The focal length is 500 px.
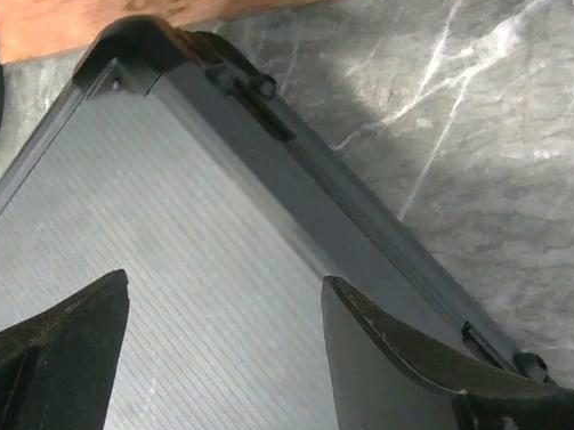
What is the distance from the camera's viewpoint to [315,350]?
8.56 inches

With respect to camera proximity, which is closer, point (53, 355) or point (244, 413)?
point (53, 355)

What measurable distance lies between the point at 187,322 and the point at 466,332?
0.441 ft

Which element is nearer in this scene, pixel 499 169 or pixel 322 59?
pixel 499 169

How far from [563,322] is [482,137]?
10.4cm

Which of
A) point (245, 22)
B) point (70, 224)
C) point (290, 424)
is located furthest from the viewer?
point (245, 22)

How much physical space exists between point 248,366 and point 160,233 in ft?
0.254

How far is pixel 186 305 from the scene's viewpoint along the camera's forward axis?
0.244 meters

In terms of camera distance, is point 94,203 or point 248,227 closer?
point 248,227

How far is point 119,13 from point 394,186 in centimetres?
22.1

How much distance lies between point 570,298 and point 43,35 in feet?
1.296

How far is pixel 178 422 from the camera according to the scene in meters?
0.266

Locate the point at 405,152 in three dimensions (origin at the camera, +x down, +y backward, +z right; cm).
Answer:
(-3.5, -28.3, 6.5)

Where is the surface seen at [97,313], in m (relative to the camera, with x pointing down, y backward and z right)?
(0.023, -0.114, -0.045)

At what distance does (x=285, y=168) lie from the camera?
0.775ft

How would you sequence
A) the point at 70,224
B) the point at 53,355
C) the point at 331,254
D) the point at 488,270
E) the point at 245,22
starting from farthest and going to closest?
the point at 245,22, the point at 488,270, the point at 70,224, the point at 331,254, the point at 53,355

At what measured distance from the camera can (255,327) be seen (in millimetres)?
229

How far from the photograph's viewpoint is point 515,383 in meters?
0.073

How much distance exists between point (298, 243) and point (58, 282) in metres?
0.147

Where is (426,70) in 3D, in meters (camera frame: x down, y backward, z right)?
(-0.076, -0.268, 0.072)

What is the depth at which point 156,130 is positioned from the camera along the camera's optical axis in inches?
9.00

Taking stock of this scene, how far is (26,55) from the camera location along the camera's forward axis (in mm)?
384

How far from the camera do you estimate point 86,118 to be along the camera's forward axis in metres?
0.242
